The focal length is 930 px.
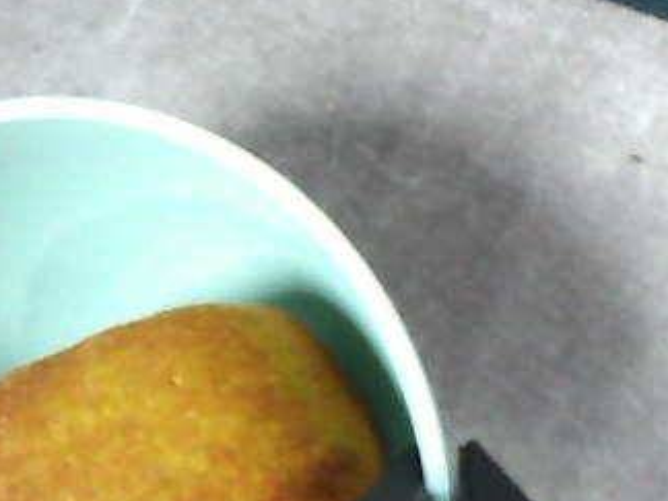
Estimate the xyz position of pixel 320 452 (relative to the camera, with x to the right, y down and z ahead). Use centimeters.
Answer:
(-0.2, 2.9, 13.3)

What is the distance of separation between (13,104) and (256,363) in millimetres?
49

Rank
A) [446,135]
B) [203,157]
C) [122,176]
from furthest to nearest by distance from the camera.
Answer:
[446,135], [122,176], [203,157]

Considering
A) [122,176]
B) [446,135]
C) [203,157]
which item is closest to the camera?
[203,157]

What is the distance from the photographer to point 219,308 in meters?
0.145

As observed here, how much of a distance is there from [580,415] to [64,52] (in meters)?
0.133

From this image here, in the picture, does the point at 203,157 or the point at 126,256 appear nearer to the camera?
the point at 203,157

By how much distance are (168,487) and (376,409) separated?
3.6 cm

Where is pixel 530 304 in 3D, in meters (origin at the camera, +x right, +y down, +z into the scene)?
(0.035, 0.009, 0.161)

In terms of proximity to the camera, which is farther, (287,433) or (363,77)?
(363,77)

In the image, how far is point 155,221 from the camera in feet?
0.533

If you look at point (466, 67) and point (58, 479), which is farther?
point (466, 67)

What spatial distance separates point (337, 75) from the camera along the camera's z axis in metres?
0.183

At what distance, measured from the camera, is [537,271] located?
0.161 metres

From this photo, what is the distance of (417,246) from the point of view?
171mm

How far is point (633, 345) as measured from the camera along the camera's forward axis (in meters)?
0.153

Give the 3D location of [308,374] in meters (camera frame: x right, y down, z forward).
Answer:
(-0.004, 0.018, 0.139)

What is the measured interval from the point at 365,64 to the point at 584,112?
0.044 meters

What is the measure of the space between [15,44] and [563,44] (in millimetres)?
121

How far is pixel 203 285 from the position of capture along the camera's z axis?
0.170 meters

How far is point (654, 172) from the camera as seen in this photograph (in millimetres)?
156

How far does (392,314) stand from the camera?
112 mm

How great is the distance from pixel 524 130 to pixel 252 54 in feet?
0.194
